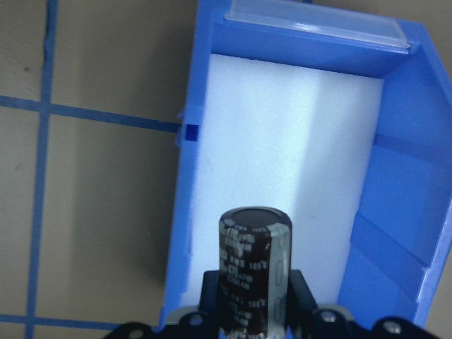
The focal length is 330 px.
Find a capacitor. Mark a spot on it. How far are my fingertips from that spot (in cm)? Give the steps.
Where the fingertips would meet: pixel (252, 290), depth ≈ 16.0 cm
Capacitor: pixel (255, 233), depth ≈ 12.3 cm
Forward = object depth − fingertip depth = 12.3 − 16.0 = -3.7 cm
Right of the fingertips ≈ -0.1 cm
Down from the fingertips ≈ -3.5 cm
Distance = √(forward² + right² + down²) = √((-3.7)² + (-0.1)² + (-3.5)²) = 5.1 cm
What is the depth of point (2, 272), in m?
0.347
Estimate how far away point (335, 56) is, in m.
0.293
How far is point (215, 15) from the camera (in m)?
0.243
